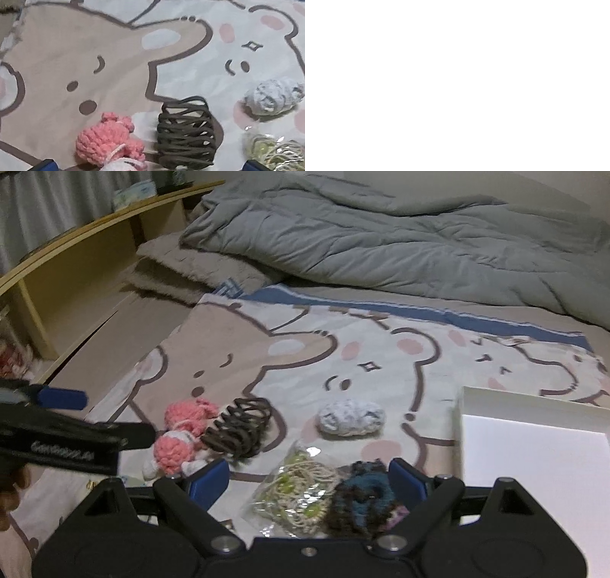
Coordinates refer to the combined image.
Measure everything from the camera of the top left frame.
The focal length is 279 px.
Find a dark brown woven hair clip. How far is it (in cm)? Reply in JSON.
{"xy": [185, 132], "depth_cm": 29.8}
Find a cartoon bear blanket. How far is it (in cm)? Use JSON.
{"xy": [84, 57], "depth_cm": 43.5}
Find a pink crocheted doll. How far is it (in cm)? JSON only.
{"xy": [114, 168], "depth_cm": 26.6}
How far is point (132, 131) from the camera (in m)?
0.343
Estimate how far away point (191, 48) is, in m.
0.436
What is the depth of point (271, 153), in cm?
28.2
